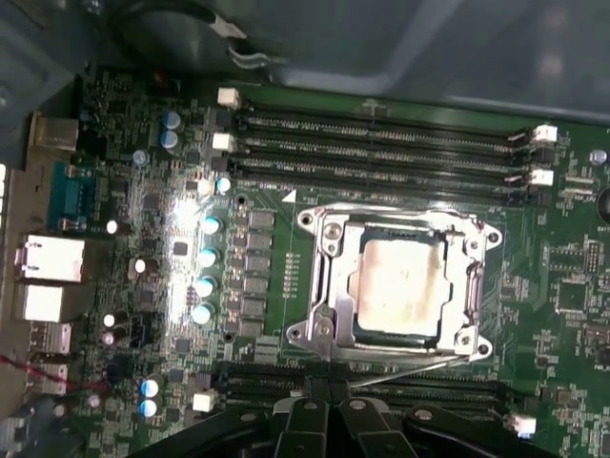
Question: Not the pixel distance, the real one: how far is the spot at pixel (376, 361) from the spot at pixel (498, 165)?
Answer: 11.6 centimetres

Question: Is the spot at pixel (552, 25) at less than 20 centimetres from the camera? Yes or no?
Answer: yes

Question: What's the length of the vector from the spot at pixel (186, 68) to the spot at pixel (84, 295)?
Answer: 11.5 centimetres

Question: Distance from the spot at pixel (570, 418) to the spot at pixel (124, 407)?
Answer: 22.7 centimetres

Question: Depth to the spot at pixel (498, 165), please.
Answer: 19.0 centimetres

